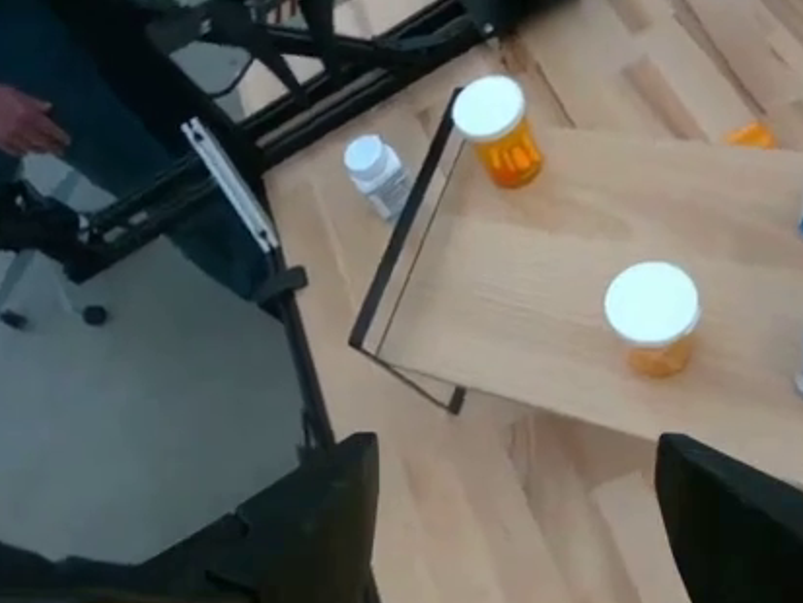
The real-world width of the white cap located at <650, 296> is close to 1.7 in.
